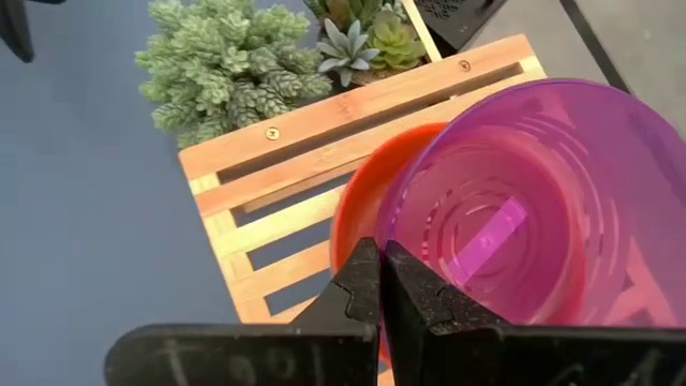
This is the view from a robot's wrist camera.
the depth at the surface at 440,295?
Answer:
7.0cm
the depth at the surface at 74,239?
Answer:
32.8cm
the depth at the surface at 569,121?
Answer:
13.5cm
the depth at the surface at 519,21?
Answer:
124.3cm
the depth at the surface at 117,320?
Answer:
30.8cm
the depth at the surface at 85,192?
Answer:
34.6cm
